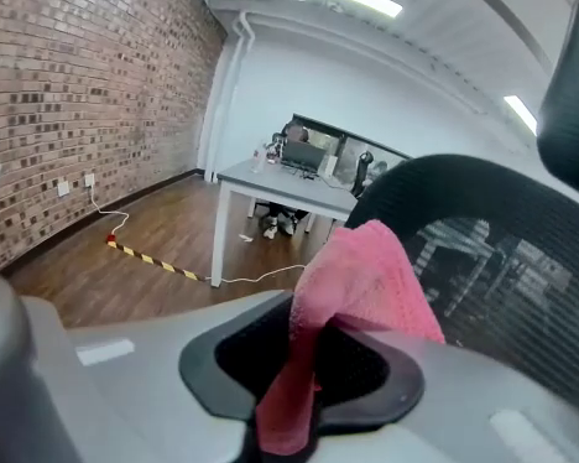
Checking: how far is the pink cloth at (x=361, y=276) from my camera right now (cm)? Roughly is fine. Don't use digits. Nine centimetres
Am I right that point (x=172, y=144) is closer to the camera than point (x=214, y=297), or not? No
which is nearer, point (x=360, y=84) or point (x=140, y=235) Point (x=140, y=235)
